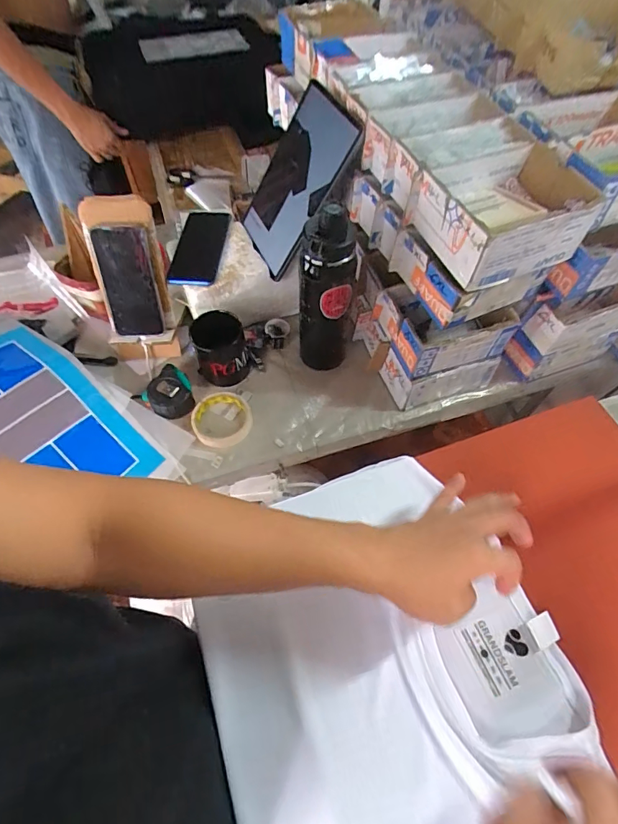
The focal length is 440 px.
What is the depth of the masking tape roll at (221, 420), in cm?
70.2
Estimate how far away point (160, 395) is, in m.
0.696
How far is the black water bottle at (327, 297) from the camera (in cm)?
65.2
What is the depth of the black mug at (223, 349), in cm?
72.5
